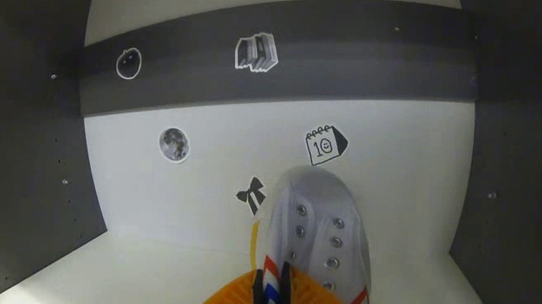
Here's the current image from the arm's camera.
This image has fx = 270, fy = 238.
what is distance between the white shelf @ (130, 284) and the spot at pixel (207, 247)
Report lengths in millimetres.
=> Looks like 116 mm.
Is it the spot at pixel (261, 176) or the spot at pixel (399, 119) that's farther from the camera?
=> The more distant is the spot at pixel (261, 176).
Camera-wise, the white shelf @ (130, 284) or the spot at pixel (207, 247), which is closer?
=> Looks like the white shelf @ (130, 284).
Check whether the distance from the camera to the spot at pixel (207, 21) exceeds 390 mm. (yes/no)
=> No
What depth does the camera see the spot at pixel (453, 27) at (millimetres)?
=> 200 mm or so.
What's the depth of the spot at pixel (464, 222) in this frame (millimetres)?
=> The depth is 231 mm.
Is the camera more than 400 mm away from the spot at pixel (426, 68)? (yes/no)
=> No
